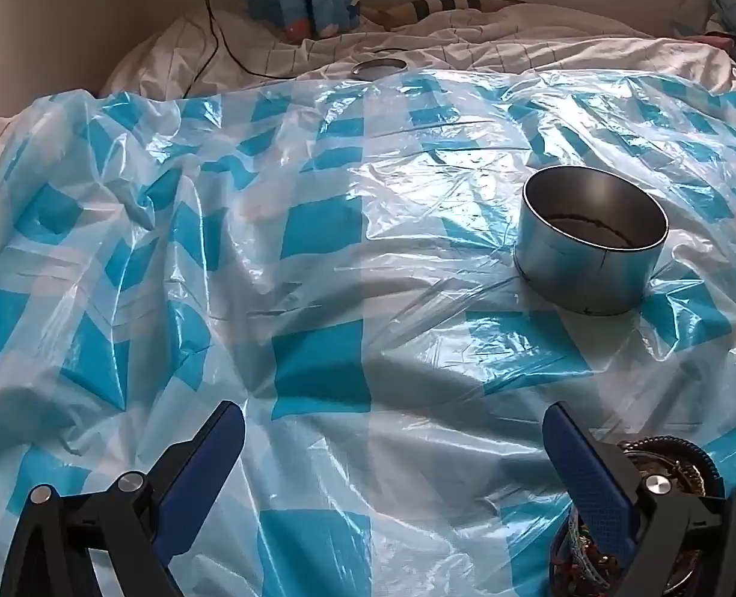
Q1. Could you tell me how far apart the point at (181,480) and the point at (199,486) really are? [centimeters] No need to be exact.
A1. 1 centimeter

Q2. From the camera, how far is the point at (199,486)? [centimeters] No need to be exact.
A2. 8 centimeters

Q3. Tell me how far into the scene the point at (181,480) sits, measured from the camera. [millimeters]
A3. 73 millimeters

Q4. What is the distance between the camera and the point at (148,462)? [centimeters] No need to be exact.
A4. 14 centimeters

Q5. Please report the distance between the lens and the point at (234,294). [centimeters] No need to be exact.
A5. 23 centimeters

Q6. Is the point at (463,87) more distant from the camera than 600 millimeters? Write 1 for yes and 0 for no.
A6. 0

